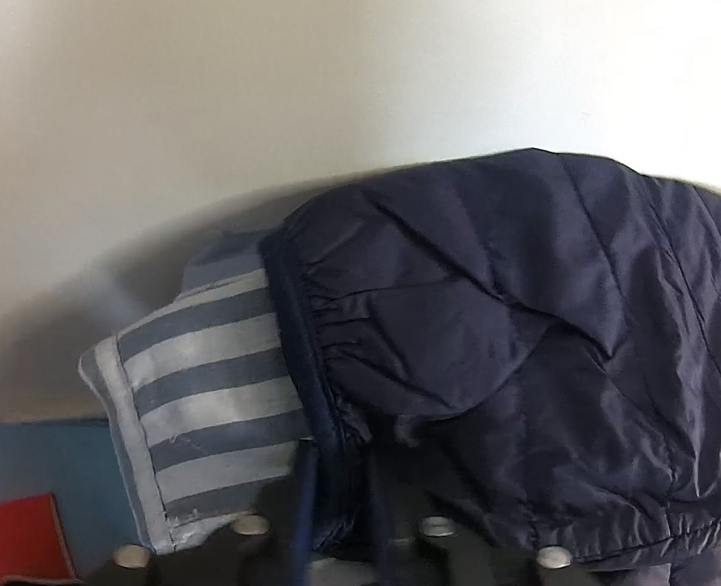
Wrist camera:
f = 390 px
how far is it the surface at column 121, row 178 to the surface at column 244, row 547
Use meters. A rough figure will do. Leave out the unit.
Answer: 0.15
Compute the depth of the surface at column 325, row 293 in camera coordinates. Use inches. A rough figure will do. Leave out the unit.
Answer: 5
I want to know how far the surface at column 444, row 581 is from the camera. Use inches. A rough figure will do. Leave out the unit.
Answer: 2
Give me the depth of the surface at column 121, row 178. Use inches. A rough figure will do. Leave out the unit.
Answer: 6
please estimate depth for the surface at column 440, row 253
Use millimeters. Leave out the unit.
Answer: 132
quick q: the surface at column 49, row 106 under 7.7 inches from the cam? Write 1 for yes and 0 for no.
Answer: 1
